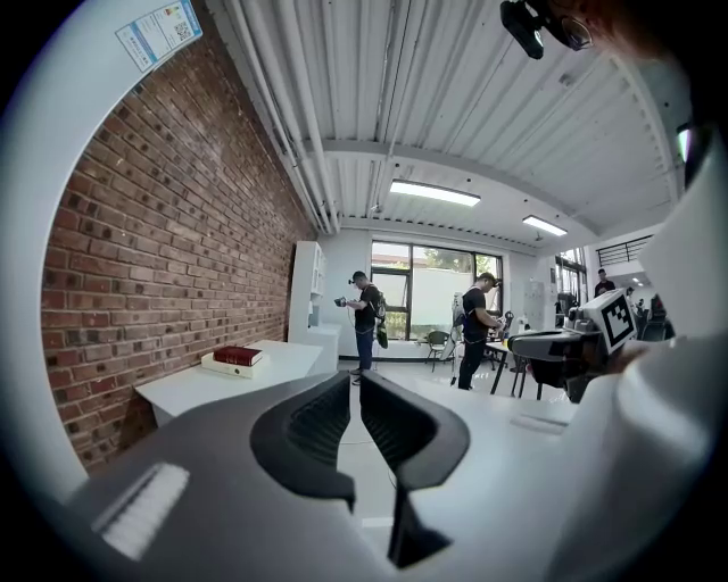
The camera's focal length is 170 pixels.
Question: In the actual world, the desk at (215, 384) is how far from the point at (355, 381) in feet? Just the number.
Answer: 6.6

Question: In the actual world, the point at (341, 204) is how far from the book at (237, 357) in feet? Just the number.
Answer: 9.7

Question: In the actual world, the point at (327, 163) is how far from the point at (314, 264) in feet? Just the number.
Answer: 4.4

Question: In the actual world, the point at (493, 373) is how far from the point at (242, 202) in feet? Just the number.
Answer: 13.7

